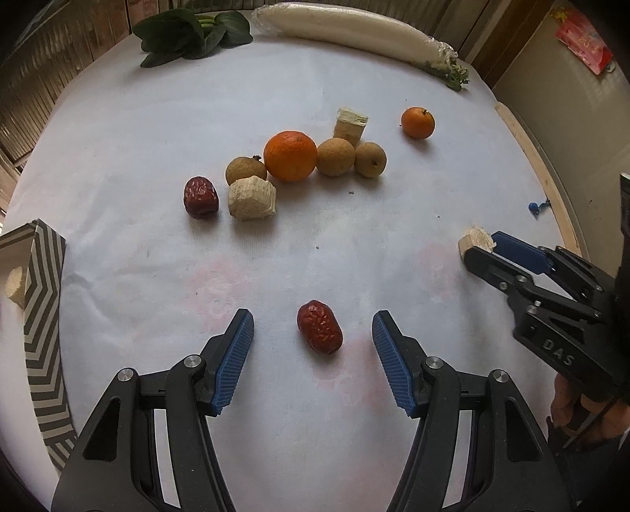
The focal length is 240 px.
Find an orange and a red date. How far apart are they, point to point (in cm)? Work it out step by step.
Orange: pixel (289, 155), depth ≈ 13.4 cm
Red date: pixel (318, 324), depth ≈ 11.6 cm
Difference in the image plane ≈ 9.4 cm
Depth difference = 13.4 - 11.6 = 1.8 cm
Straight-line distance = √(difference in the image plane² + depth difference²) = √(9.4² + 1.8²) = 9.6 cm
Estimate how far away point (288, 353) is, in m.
0.122
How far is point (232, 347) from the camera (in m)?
0.089
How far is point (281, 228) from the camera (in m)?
0.145
